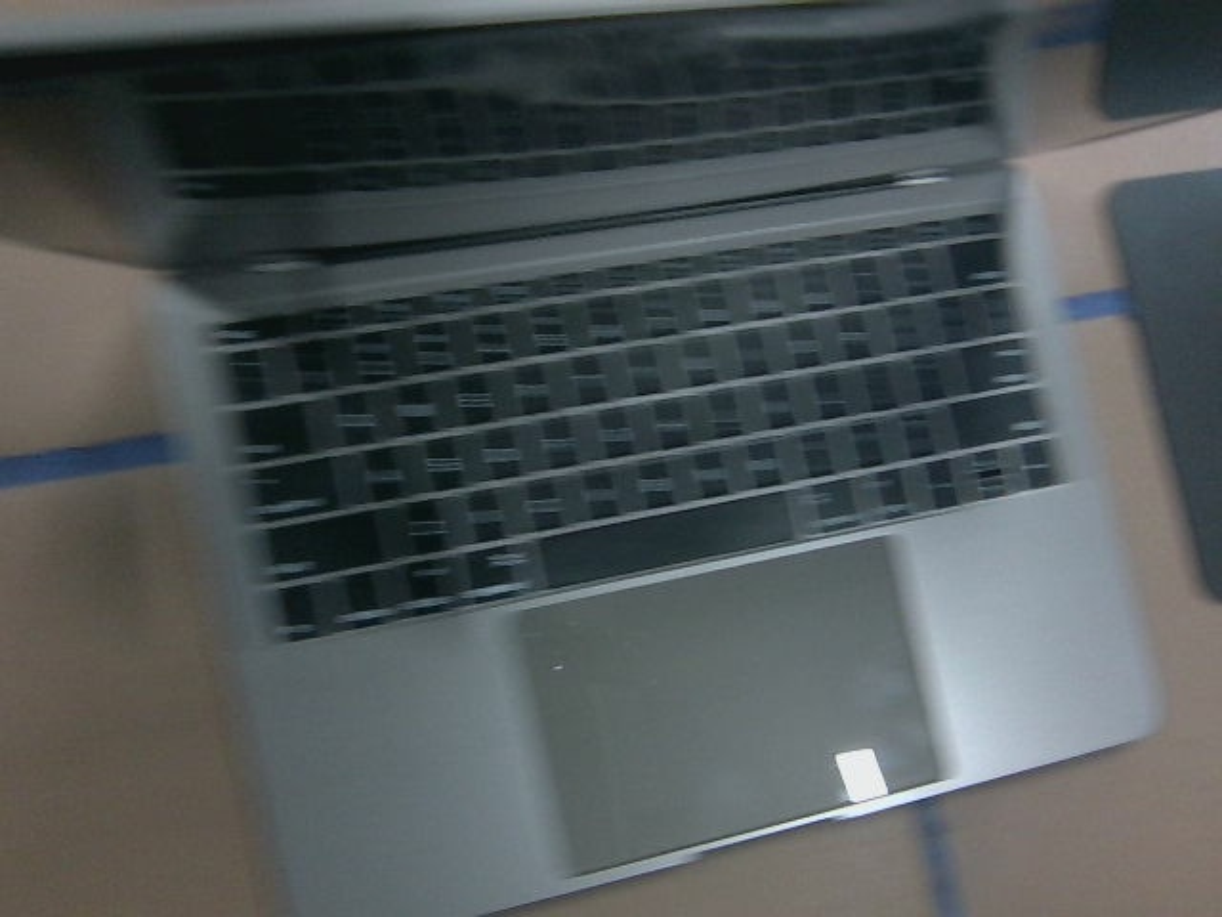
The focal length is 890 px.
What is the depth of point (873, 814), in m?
0.309
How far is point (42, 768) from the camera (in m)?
0.271
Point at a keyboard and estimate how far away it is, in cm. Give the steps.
Position in the image: (451, 449)
Endpoints: (242, 485), (1028, 339)
Apparent size = sqrt((1028 - 242)^2 + (485 - 339)^2) = 799 px
Physical size ≈ 28.1 cm
Distance = focal length * physical size / apparent size = 890 * 28.1 / 799 = 31.3 cm
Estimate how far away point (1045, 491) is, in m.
0.323
